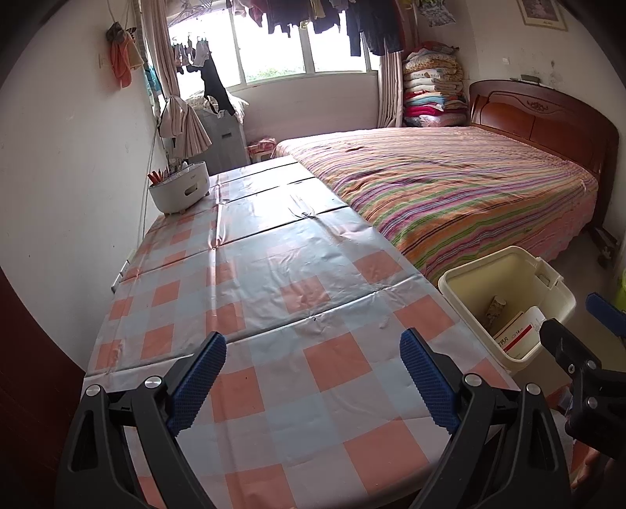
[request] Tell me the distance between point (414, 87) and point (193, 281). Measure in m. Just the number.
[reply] 2.98
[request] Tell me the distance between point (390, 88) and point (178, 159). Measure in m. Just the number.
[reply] 2.46
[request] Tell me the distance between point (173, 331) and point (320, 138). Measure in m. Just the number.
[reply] 1.39
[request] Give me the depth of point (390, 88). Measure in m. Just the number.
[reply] 2.19
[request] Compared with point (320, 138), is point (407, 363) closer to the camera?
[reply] yep
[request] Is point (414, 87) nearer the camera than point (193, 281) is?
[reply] nope
